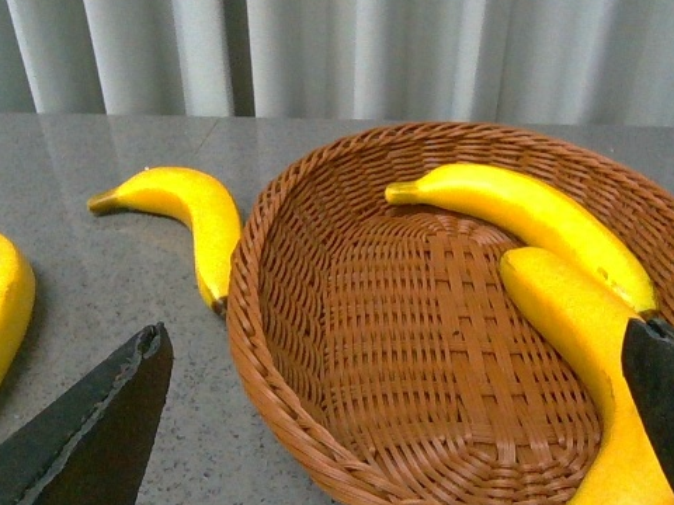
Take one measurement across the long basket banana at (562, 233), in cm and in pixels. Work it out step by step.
Real size ≈ 15.8 cm
Opposite edges: (426, 174), (644, 269)
Size in pixels = √((644 - 426)² + (269 - 174)²) = 238 px
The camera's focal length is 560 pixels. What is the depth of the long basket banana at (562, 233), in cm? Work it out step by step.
Distance = focal length · real size / size in pixels = 560 · 15.8 / 238 = 37.2 cm
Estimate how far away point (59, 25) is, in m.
0.623
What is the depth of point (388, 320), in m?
0.324
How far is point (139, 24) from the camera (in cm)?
62.8
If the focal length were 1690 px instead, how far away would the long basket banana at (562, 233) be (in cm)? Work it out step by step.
Distance = focal length · real size / size in pixels = 1690 · 15.8 / 238 = 112.2 cm
